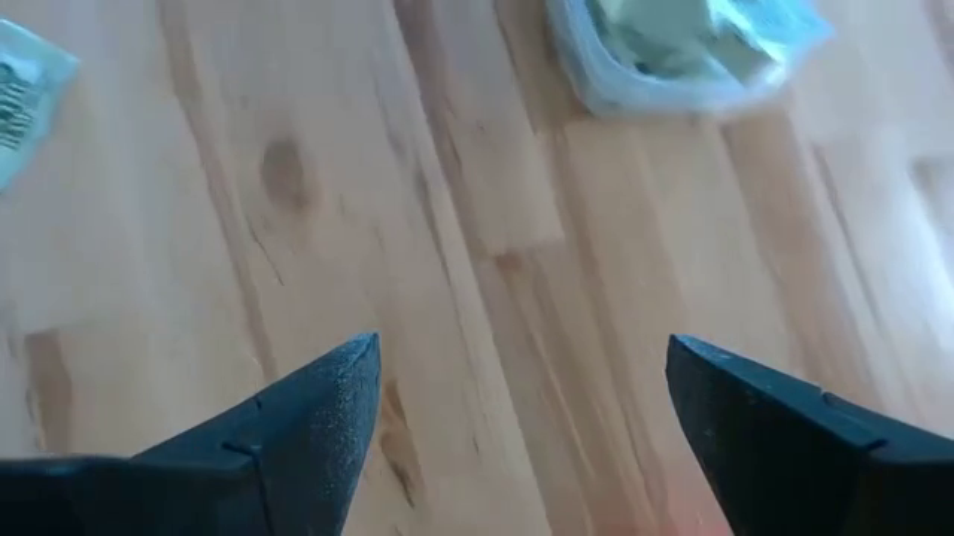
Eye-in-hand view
How far up or down in the gripper frame must the TCP shift to be aligned with the stray packet at pixel (38,67)?
Up by 2.5 inches.
Estimate how far from the lens the stray packet at pixel (38,67) is.
7.9 inches.
Is the stray packet at pixel (38,67) further left than the gripper is?
Yes.
